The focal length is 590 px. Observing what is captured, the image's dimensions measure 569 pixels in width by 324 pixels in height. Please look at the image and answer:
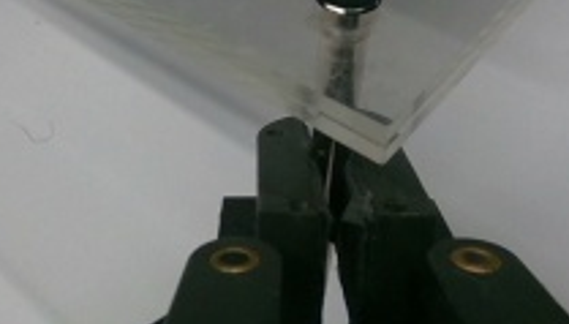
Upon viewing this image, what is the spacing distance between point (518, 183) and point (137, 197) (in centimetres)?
10.5

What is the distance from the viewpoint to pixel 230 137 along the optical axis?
177 mm

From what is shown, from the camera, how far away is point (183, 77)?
19.1cm

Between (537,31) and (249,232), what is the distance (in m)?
0.136

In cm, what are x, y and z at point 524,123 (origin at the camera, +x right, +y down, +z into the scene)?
(6.6, -1.1, 16.4)

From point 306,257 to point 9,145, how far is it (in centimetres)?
14.5

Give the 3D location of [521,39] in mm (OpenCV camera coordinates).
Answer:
(72, -37, 178)

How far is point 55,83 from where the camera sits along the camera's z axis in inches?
7.80

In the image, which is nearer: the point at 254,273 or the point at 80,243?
the point at 254,273

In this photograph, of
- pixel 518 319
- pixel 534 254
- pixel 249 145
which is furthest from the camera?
pixel 249 145

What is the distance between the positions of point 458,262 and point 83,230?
0.410 ft

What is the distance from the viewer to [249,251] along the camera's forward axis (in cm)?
7.1

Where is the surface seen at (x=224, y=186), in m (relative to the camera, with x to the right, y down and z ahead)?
(-0.017, 0.007, 0.169)

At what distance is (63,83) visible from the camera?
0.197m

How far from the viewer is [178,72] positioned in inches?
7.56

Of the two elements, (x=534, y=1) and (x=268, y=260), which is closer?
(x=268, y=260)

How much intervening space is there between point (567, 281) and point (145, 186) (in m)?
0.113

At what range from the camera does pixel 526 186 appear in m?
0.155

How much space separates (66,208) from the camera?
173 mm

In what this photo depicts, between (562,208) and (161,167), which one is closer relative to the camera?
(562,208)

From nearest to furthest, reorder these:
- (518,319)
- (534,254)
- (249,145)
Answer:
(518,319) → (534,254) → (249,145)

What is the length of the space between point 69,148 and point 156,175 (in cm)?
3.2

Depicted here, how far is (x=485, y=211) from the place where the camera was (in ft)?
0.504
